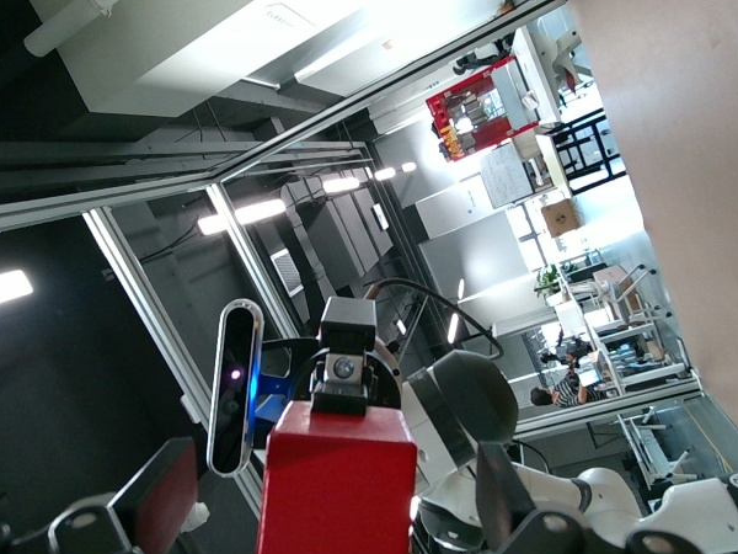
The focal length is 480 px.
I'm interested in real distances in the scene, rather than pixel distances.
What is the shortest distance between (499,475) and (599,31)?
123.1 cm

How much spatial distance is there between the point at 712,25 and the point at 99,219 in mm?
1229

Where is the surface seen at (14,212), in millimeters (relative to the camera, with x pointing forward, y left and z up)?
(1002, 750, 137)

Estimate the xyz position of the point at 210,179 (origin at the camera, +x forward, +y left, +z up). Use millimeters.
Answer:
(1597, 530, 328)

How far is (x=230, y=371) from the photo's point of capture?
0.860ft

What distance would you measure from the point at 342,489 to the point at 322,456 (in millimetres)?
13

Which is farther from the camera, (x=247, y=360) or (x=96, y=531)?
(x=247, y=360)

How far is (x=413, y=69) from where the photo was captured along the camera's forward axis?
134.3cm

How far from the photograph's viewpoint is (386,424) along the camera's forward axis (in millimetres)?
174

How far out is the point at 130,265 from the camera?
117.1 centimetres

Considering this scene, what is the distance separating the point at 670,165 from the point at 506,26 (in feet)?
2.022

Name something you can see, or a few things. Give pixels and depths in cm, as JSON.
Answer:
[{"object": "red block", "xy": [340, 497], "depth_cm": 15.8}]

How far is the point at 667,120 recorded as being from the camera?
0.868m

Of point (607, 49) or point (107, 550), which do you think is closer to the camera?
point (107, 550)

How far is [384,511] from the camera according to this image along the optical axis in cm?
15.7

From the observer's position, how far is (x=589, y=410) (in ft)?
4.955

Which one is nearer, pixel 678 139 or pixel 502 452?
pixel 502 452

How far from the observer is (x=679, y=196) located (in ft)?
3.134
